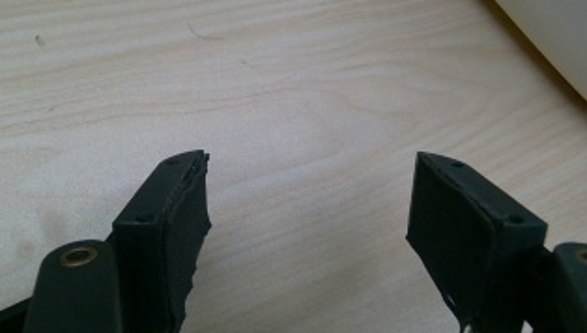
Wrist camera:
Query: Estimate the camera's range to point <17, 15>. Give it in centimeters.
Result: I'd say 13.7 centimeters.
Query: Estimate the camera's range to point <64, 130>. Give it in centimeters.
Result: I'd say 12.1 centimeters.
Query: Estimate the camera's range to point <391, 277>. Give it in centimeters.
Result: I'd say 11.8 centimeters.
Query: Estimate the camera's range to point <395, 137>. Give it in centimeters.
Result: I'd say 14.1 centimeters.
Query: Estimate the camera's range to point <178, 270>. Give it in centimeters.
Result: I'd say 7.4 centimeters.
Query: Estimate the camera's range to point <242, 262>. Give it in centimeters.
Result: I'd say 11.3 centimeters.
